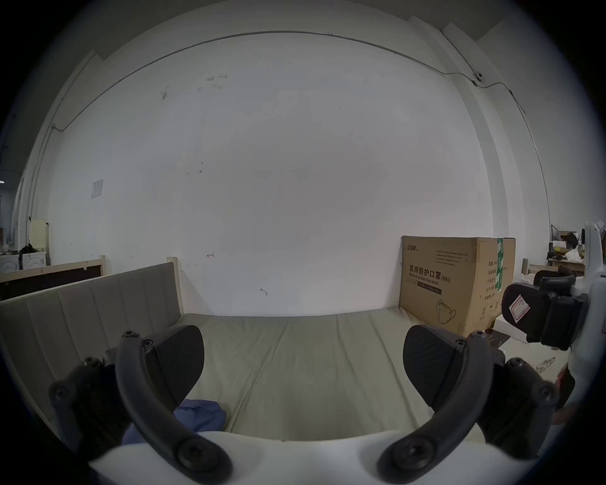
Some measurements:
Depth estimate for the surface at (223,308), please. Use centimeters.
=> 103.4 cm
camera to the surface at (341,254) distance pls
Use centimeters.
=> 108.7 cm
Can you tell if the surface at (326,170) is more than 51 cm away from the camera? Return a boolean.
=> true
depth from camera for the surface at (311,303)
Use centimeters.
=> 107.9 cm
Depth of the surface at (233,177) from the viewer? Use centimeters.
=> 101.5 cm
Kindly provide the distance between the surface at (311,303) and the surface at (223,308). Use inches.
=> 22.4 in
